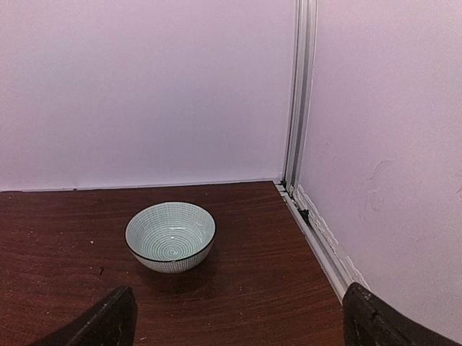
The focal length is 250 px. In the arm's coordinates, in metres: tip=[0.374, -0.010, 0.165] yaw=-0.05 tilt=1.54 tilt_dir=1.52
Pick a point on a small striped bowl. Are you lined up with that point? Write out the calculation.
Small striped bowl: at (169, 236)
Spot straight below the gripper: below the picture
Gap right in the picture ≈ -0.087 m
Gap up in the picture ≈ 0.183 m
Picture right, in the arm's axes = (cos(yaw), sin(yaw)) = (cos(-0.05), sin(-0.05)) = (0.999, -0.050)
Picture up, in the arm's axes = (-sin(yaw), cos(yaw)) = (0.050, 0.999)
Move = gap right × picture right + gap up × picture up = -0.087 × (0.999, -0.050) + 0.183 × (0.050, 0.999) = (-0.078, 0.187) m
Target = tip + move = (0.374, -0.010) + (-0.078, 0.187) = (0.296, 0.177) m
Length of the move = √((-0.078)² + 0.187²) = 0.203 m
Lined up (within 0.02 m)? 0.203 ≥ 0.02, so no
